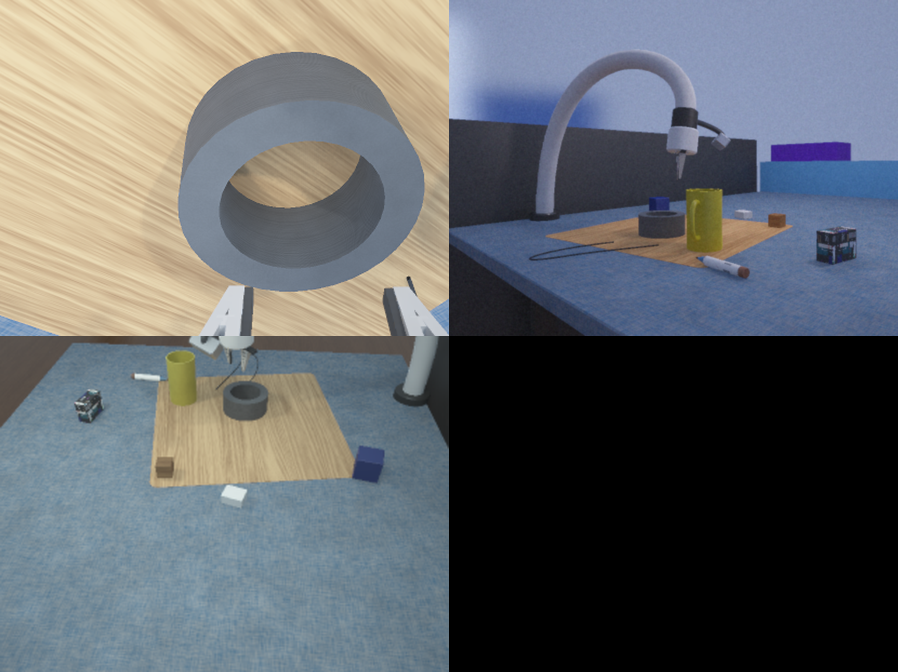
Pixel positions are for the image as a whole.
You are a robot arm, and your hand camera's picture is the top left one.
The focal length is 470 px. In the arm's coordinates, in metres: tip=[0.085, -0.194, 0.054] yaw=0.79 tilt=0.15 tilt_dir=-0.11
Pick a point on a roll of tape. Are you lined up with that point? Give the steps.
Roll of tape: pixel (317, 229)
Spot straight below the gripper: (287, 131)
Gap right in the picture ≈ 0.021 m
Gap up in the picture ≈ -0.078 m
Picture right, in the arm's axes = (cos(yaw), sin(yaw)) = (cos(0.79), sin(0.79)) = (0.704, 0.710)
Picture up, in the arm's axes = (-sin(yaw), cos(yaw)) = (-0.710, 0.704)
Move = gap right · picture right + gap up · picture up = 0.021 · (0.704, 0.710) + (-0.078) · (-0.710, 0.704) = (0.070, -0.040) m
Target = tip + move = (0.085, -0.194) + (0.070, -0.040) = (0.155, -0.234) m
Length of the move = √(0.070² + (-0.040)²) = 0.081 m
Lined up (within 0.02 m)? 0.081 ≥ 0.02, so no
